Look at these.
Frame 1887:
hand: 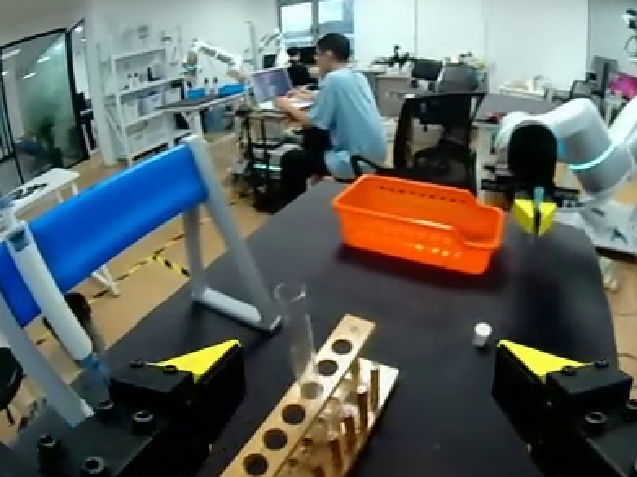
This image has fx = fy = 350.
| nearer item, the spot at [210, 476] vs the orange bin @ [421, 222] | The spot at [210, 476] |
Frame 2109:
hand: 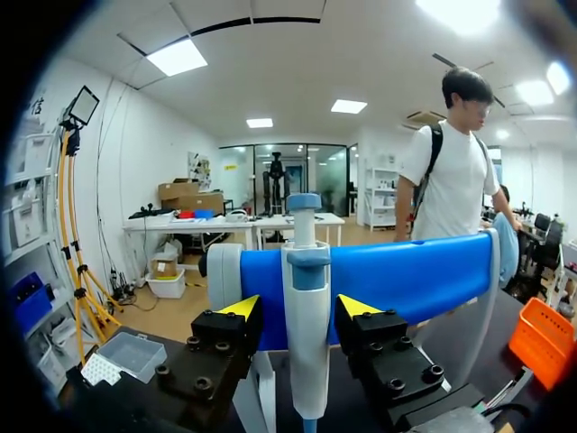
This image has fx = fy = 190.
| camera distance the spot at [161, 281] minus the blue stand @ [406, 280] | 134.2cm |
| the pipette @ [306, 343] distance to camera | 8.5cm |
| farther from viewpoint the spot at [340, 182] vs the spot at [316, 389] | The spot at [340, 182] |
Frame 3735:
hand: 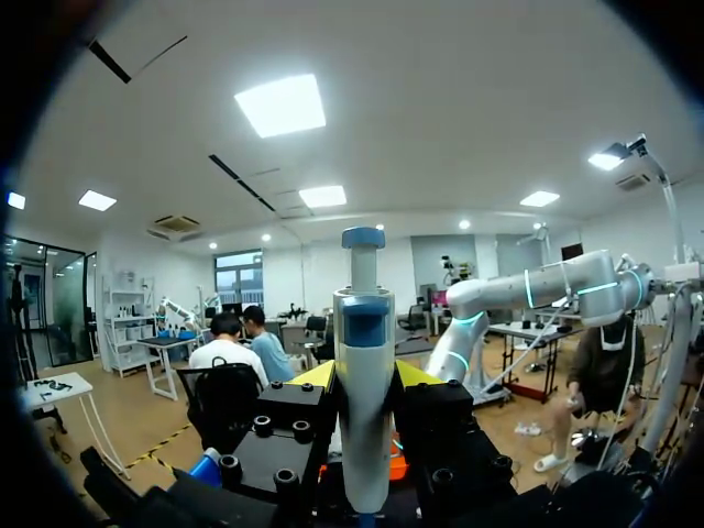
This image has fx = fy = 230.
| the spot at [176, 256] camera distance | 411.0cm |
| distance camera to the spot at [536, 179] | 252.4cm |
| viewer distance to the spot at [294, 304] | 516.8cm |
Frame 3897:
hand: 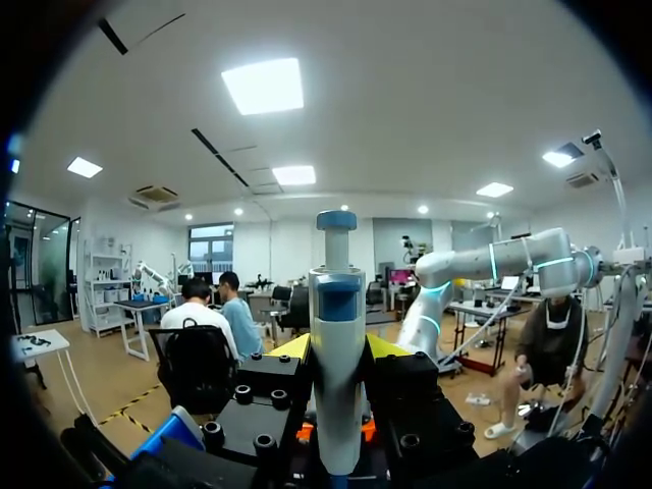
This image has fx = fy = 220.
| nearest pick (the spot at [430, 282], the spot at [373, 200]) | The spot at [430, 282] |
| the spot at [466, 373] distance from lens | 184.4cm |
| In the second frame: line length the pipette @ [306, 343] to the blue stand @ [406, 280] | 8.5cm |
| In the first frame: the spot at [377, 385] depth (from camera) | 33.5cm |
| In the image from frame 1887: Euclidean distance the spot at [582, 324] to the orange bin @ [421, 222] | 30.9cm |
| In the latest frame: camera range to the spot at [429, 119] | 173.7cm |
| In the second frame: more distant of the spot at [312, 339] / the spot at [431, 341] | The spot at [431, 341] |
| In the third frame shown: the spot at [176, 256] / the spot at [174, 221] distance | 170.3cm |
